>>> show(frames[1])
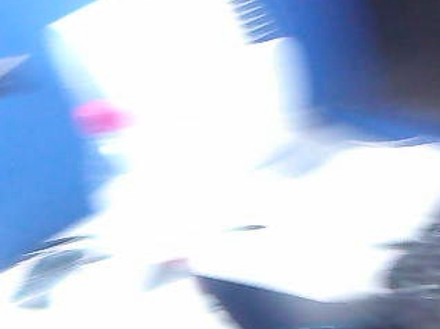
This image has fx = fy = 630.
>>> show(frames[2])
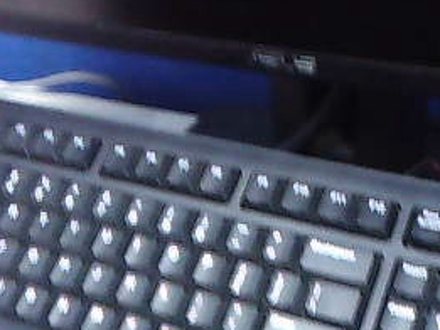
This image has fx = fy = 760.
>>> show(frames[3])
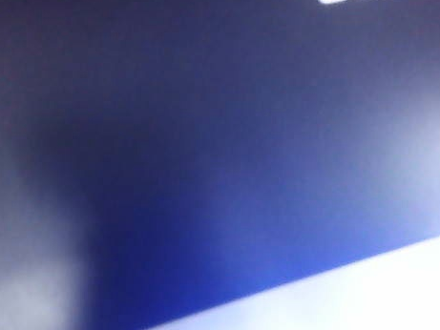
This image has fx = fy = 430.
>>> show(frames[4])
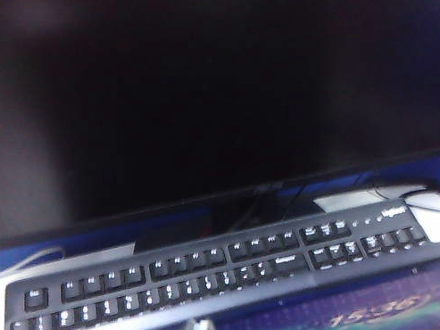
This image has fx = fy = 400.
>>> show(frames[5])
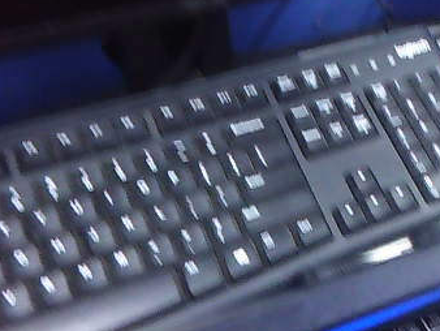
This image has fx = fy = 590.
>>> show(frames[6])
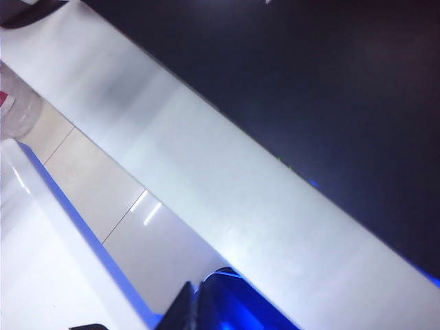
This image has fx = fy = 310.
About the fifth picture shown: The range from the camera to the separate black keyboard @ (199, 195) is 14.0 in.
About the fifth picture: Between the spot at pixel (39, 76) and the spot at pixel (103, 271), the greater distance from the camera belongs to the spot at pixel (39, 76).
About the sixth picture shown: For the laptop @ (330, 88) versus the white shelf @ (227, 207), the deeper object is the white shelf.
